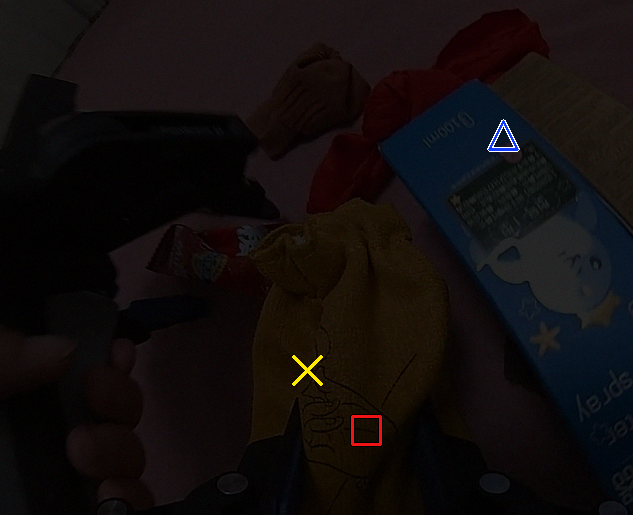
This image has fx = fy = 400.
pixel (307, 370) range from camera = 4 inches
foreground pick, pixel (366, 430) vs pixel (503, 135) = pixel (366, 430)
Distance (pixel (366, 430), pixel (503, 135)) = 4 inches
